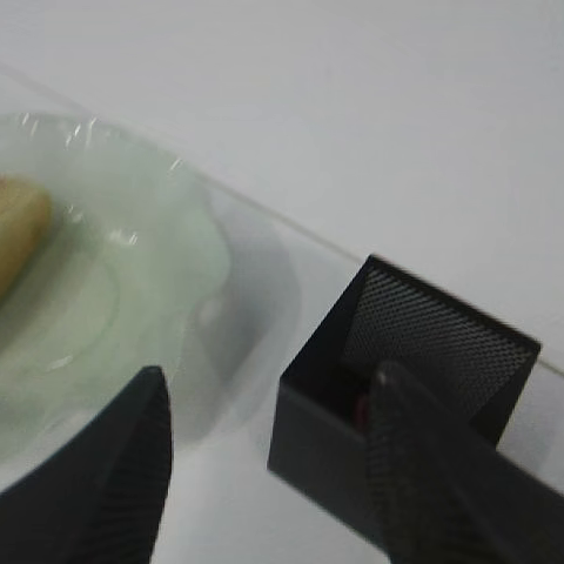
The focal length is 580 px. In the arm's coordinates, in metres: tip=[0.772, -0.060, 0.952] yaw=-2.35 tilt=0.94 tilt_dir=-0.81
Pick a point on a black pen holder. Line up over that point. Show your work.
Black pen holder: at (405, 351)
Where the gripper would land: (244, 496)
Gap right in the picture ≈ 0.072 m
Gap up in the picture ≈ 0.056 m
Picture right, in the arm's axes = (cos(yaw), sin(yaw)) = (cos(-2.35), sin(-2.35)) = (-0.703, -0.711)
Picture up, in the arm's axes = (-sin(yaw), cos(yaw)) = (0.711, -0.703)
Move = gap right × picture right + gap up × picture up = 0.072 × (-0.703, -0.711) + 0.056 × (0.711, -0.703) = (-0.011, -0.091) m
Target = tip + move = (0.772, -0.060) + (-0.011, -0.091) = (0.761, -0.151) m
Length of the move = √((-0.011)² + (-0.091)²) = 0.092 m
Lined up before the move (within 0.02 m)? 0.092 ≥ 0.02, so no
